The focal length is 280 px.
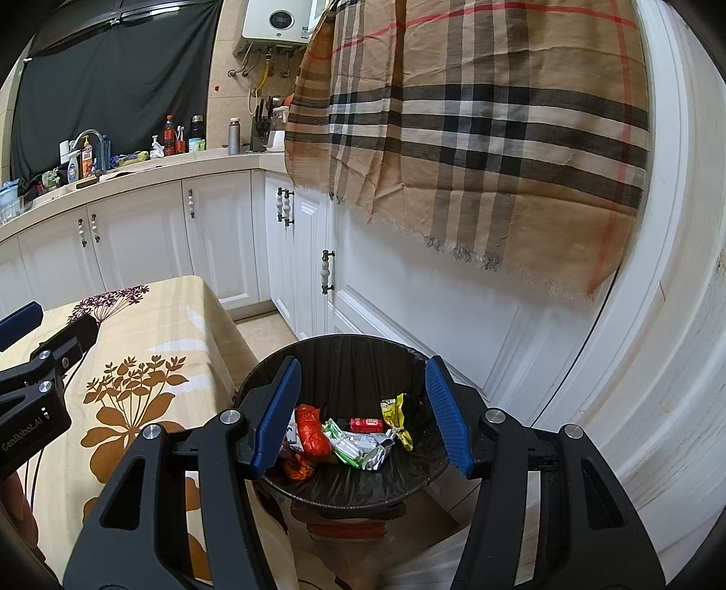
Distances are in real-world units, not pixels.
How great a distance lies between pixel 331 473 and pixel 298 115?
638 mm

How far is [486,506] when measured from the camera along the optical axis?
0.147 feet

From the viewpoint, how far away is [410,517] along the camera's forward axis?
51.9 centimetres

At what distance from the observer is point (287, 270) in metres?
1.013

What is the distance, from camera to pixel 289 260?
0.963 m

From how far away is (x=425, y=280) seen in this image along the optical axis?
1.455 feet

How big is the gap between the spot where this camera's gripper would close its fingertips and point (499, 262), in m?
0.225

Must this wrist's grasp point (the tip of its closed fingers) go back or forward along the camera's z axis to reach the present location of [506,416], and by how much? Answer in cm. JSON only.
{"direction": "back", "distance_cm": 5.5}

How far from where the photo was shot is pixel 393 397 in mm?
413

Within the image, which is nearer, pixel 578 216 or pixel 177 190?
pixel 578 216

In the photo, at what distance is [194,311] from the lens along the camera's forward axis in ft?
1.042

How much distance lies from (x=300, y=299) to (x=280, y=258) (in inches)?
8.55

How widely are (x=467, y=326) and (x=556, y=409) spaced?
0.183 metres

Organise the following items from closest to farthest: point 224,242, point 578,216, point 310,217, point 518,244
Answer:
point 578,216 → point 518,244 → point 310,217 → point 224,242

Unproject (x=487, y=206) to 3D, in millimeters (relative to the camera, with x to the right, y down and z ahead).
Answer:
(133, -93, 272)

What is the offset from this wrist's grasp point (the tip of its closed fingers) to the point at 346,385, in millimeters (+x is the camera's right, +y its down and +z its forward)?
(-29, 109, 291)

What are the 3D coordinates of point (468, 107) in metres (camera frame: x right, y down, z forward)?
(0.113, -0.202, 0.240)

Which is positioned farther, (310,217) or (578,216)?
(310,217)

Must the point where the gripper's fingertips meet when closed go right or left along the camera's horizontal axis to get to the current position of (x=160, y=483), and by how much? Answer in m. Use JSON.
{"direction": "left", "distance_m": 0.054}

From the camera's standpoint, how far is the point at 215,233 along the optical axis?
1.032 m

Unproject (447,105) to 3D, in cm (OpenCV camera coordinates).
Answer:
(9.6, -21.6, 26.0)

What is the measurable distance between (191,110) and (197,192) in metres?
0.755

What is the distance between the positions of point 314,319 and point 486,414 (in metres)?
0.836

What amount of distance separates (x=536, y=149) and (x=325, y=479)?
0.458 meters

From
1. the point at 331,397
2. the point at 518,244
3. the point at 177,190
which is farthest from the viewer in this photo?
the point at 177,190

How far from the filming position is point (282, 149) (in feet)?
3.747

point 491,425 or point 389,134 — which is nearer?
point 491,425
